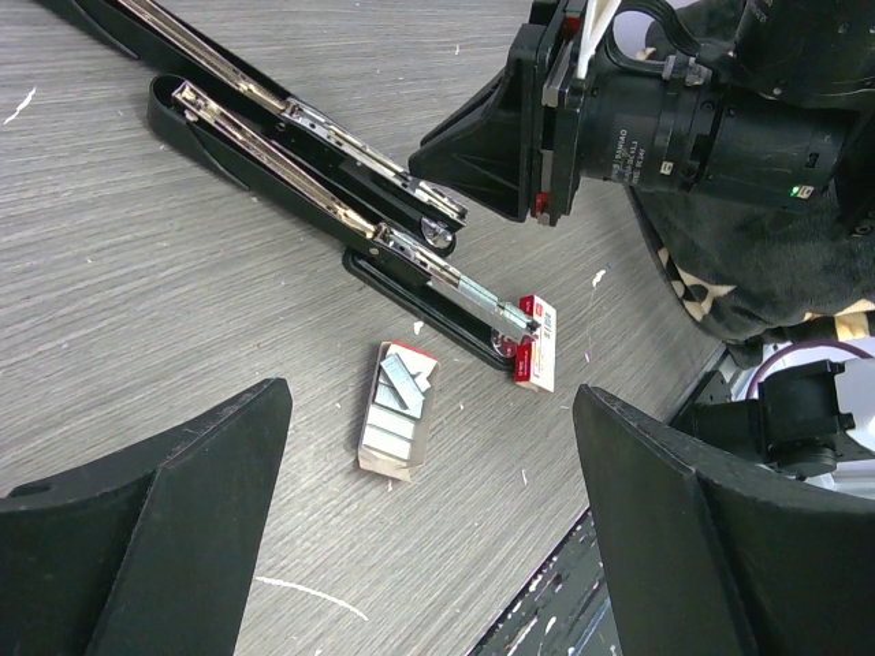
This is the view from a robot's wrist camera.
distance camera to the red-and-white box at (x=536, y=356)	15.8 inches.
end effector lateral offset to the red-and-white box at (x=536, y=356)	Right by 3.0 inches.
